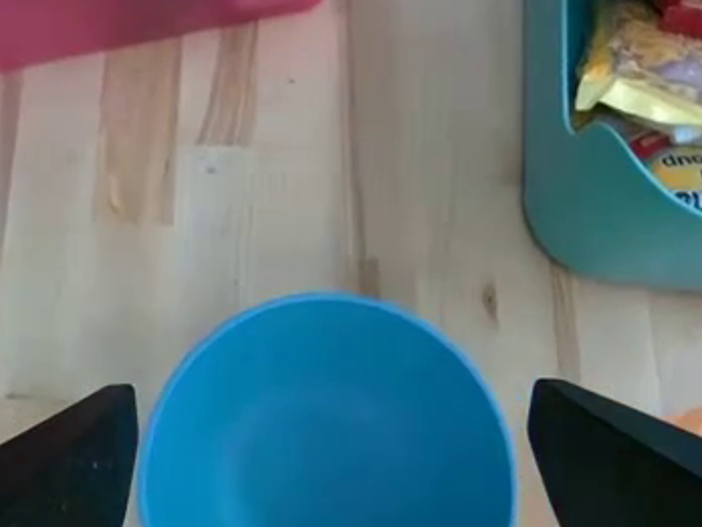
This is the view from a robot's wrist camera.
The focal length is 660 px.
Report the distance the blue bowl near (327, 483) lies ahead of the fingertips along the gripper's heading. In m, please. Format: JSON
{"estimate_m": 0.171}
